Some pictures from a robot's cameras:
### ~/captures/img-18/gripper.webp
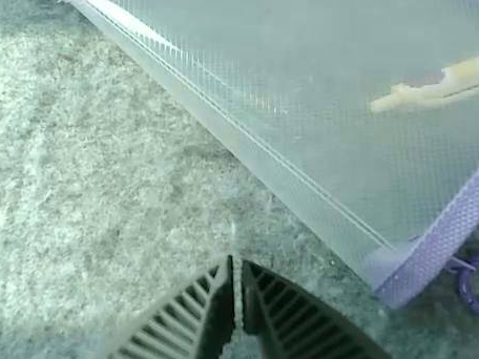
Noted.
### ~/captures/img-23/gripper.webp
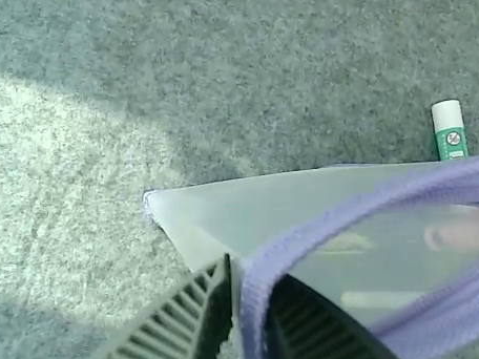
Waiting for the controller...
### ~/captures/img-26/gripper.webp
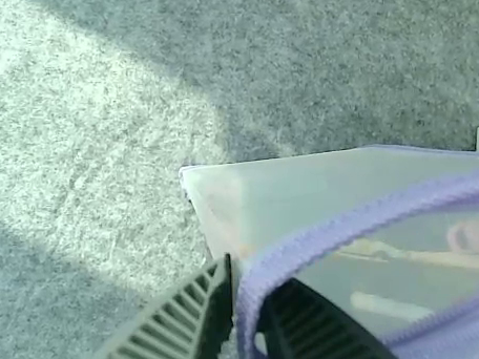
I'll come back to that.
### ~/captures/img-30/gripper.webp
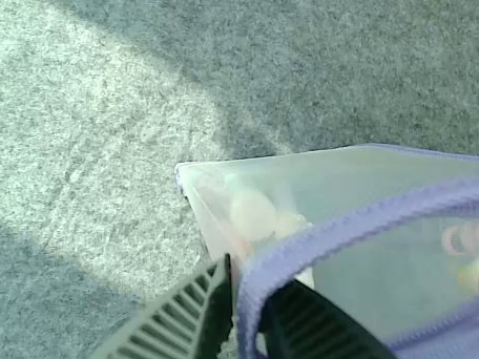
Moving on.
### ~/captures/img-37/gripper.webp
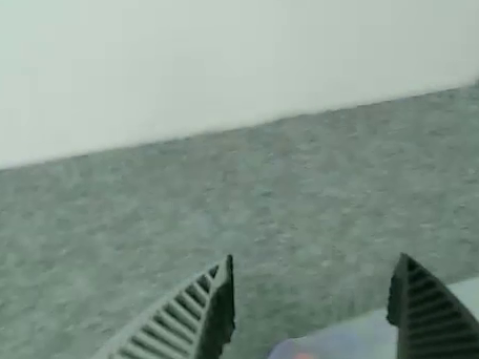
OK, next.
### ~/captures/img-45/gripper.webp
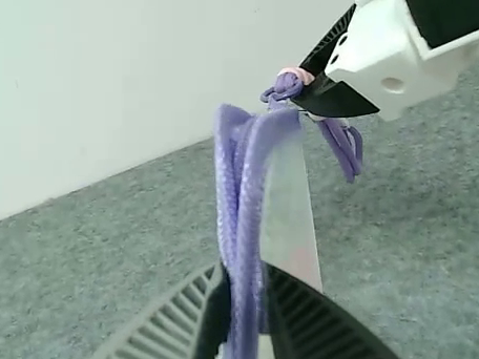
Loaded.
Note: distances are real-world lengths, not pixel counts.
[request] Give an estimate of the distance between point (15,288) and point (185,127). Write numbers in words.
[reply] twenty-five centimetres
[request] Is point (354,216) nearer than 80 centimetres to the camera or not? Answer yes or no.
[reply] yes
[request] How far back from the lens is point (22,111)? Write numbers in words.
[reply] forty-eight centimetres
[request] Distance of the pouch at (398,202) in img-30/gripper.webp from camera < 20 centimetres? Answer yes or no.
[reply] yes
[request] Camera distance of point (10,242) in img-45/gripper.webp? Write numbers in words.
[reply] forty-seven centimetres
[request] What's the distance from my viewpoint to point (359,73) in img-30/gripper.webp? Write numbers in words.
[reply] thirty-three centimetres
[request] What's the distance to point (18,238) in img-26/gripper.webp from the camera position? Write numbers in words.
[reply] twenty-eight centimetres
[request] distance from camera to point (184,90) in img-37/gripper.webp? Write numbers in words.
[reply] forty-four centimetres
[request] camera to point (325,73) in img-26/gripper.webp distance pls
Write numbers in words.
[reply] thirty-three centimetres
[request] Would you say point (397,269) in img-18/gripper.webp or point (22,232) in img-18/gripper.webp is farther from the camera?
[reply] point (22,232) in img-18/gripper.webp
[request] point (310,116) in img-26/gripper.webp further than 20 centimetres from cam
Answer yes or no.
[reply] yes
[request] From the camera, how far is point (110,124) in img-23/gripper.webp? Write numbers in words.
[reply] thirty-one centimetres
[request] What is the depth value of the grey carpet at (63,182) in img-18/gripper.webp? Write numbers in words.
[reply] eighteen centimetres
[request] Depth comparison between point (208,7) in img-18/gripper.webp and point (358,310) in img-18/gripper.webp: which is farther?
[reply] point (208,7) in img-18/gripper.webp
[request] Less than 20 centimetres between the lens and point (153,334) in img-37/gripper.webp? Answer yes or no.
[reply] yes
